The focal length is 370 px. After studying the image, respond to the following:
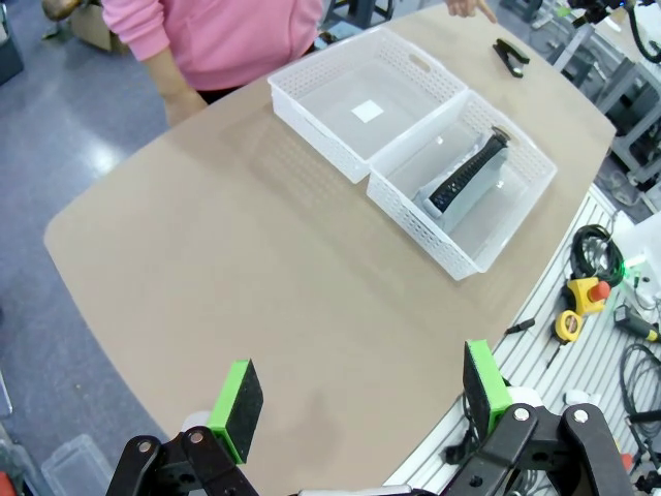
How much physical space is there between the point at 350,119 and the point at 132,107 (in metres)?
1.579

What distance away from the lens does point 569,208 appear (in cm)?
64.1

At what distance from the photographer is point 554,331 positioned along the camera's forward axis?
2.248 feet

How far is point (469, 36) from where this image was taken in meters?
0.807

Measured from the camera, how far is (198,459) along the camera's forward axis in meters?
0.081

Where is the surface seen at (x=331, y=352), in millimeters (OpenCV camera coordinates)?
(-3, 126, 471)

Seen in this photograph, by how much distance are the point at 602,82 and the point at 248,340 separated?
3.999 meters

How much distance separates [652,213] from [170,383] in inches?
119.19

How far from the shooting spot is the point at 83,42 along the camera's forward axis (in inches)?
71.56

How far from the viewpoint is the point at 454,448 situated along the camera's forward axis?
1.827ft

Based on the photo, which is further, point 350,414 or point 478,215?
point 478,215

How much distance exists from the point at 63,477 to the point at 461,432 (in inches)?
56.84

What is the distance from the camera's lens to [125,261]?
0.468m

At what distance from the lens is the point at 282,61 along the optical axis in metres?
0.741

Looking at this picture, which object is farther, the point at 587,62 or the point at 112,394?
the point at 587,62

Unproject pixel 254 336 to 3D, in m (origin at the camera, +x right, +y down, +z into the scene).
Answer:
(-0.100, 0.104, 0.464)

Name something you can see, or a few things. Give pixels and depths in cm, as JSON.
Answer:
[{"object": "small white label", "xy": [368, 112], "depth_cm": 63.2}]

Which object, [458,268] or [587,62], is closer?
[458,268]
